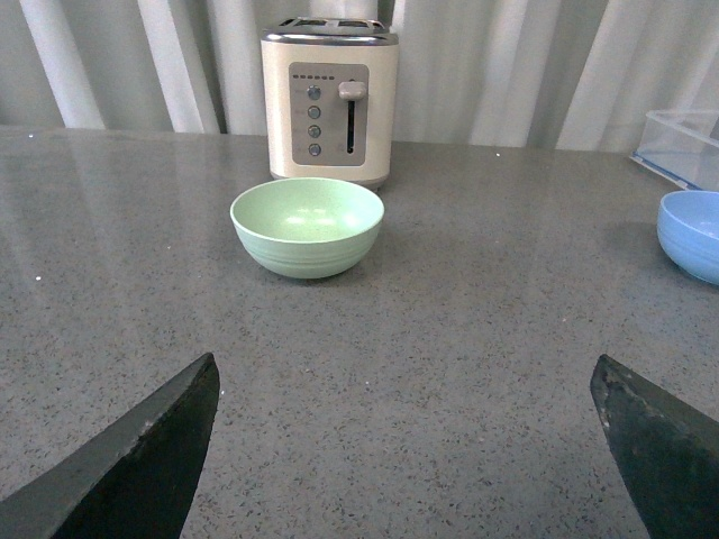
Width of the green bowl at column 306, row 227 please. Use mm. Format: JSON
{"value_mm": 118}

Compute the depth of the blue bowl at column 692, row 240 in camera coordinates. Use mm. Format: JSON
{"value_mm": 405}

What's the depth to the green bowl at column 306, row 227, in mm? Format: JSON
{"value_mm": 460}

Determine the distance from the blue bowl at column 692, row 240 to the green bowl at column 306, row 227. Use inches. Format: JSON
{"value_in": 14.3}

